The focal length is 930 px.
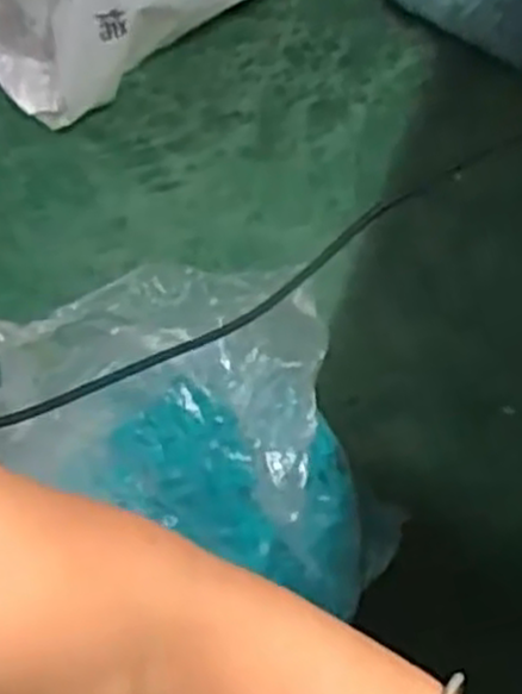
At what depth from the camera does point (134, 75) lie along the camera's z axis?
1.422 meters

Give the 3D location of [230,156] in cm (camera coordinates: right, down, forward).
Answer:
(-4.4, -27.4, 136.0)

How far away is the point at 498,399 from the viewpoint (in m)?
1.250

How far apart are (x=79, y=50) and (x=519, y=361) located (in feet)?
2.431

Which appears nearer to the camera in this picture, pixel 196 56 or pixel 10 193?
pixel 10 193

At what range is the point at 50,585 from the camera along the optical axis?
27.1 centimetres

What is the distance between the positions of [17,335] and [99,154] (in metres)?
0.661

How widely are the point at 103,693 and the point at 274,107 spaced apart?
1204mm

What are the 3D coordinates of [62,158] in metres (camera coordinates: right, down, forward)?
(-0.284, -0.268, 1.351)

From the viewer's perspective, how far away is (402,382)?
1251mm

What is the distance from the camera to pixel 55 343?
76.2cm

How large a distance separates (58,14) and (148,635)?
1.157 meters

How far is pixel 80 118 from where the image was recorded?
135.1 cm

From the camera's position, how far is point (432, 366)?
1.264 metres

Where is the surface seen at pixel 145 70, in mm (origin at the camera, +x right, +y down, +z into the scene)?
(-174, -417, 1433)

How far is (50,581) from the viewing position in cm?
27.1

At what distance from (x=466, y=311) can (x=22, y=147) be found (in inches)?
26.20

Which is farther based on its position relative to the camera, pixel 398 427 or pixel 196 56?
pixel 196 56

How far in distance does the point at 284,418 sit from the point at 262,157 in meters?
0.712

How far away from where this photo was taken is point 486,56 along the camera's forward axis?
1495 millimetres
